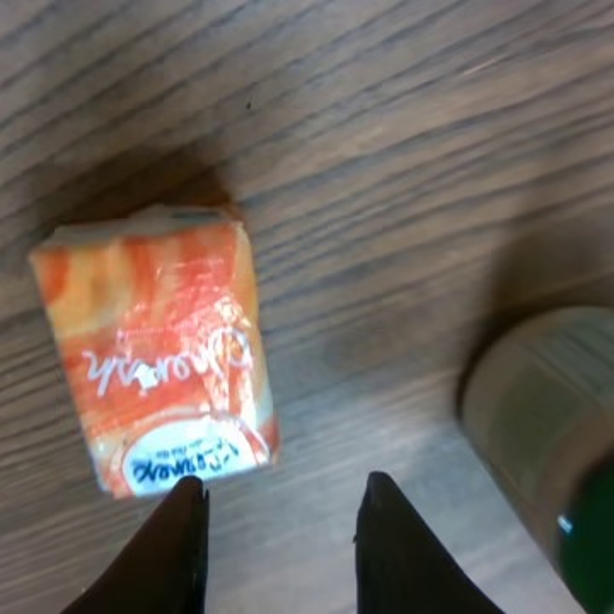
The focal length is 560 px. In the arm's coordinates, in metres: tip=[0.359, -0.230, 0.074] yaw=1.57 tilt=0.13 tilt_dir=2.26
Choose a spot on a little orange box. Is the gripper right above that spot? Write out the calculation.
Little orange box: pixel (162, 350)
Going straight down, the gripper lands at: (250, 364)
Offset right in the picture ~ -0.022 m
Offset up in the picture ~ 0.005 m
Picture right, in the arm's axes = (cos(yaw), sin(yaw)) = (cos(1.57), sin(1.57)) = (0.001, 1.000)
Picture up, in the arm's axes = (-sin(yaw), cos(yaw)) = (-1.000, 0.001)
Move = offset right * picture right + offset up * picture up = -0.022 * (0.001, 1.000) + 0.005 * (-1.000, 0.001) = (-0.005, -0.022) m
New position = tip + move = (0.359, -0.230) + (-0.005, -0.022) = (0.354, -0.252) m
Length of the move = sqrt((-0.005)**2 + (-0.022)**2) = 0.023 m
Lined up (within 0.02 m)? 0.023 >= 0.02, so no
